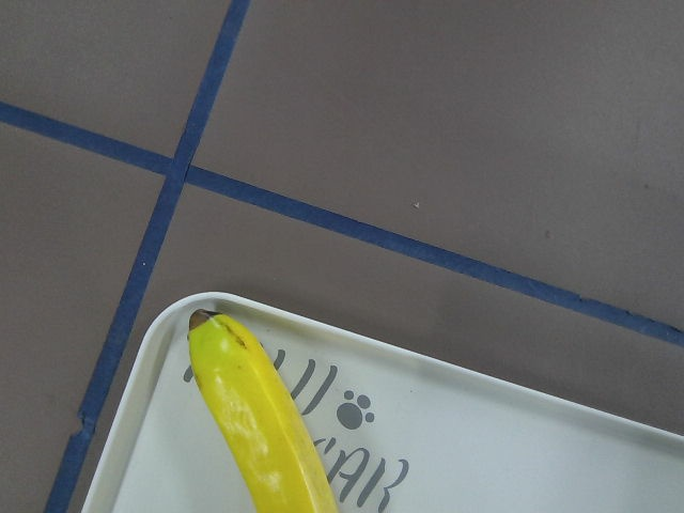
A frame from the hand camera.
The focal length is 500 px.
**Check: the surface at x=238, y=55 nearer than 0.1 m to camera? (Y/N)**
N

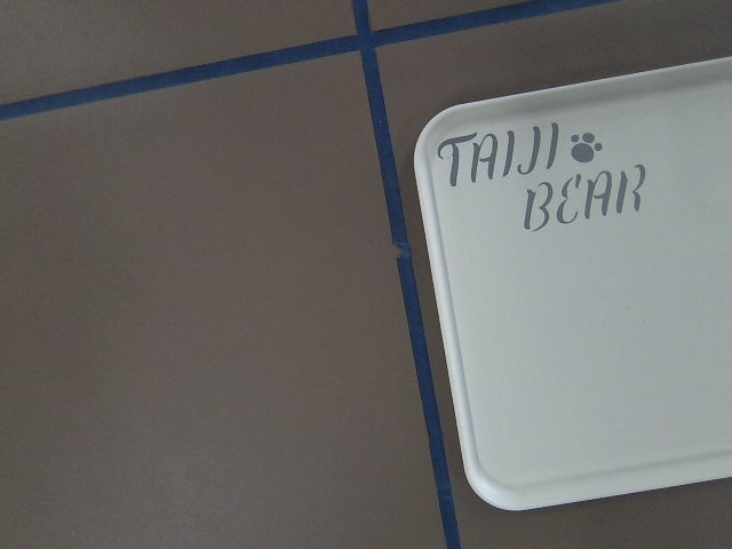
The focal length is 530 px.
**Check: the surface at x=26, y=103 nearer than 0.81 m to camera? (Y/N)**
Y

